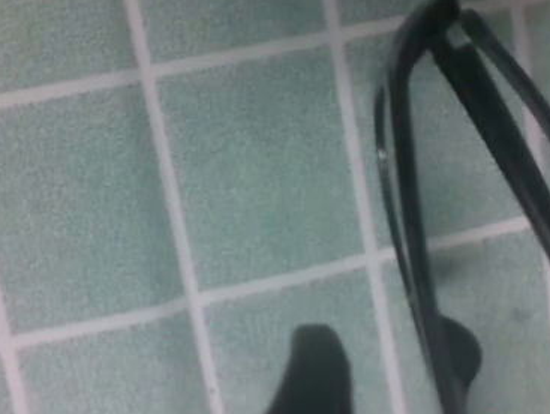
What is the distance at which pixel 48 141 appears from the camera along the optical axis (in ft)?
0.602

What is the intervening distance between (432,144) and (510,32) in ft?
0.098

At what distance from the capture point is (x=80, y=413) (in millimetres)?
190

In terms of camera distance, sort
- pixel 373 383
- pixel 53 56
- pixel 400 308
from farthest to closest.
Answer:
pixel 400 308 → pixel 53 56 → pixel 373 383

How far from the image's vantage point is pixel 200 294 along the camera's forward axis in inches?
7.60

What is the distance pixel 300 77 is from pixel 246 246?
3.8cm

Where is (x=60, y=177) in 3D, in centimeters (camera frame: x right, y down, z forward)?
(-4.4, -0.6, 18.5)

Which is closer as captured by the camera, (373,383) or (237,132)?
(373,383)

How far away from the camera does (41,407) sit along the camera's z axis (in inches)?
7.42

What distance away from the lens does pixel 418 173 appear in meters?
0.201

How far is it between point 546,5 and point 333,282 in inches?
3.01

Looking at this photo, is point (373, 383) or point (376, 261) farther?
point (376, 261)

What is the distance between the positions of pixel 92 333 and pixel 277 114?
0.198 feet

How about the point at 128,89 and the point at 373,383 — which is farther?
the point at 128,89

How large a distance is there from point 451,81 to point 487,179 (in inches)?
1.01

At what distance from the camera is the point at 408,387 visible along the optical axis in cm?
20.5

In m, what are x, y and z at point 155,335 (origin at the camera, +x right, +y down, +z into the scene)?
(-0.025, 0.027, 0.192)

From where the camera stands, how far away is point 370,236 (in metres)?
0.200

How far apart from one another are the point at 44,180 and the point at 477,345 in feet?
0.337

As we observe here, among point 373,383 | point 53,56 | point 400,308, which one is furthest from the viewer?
point 400,308

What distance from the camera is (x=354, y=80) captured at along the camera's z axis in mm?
196

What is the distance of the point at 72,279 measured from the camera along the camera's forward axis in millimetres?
187

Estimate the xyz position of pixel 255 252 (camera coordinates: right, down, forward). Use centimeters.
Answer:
(-0.4, 1.0, 19.5)
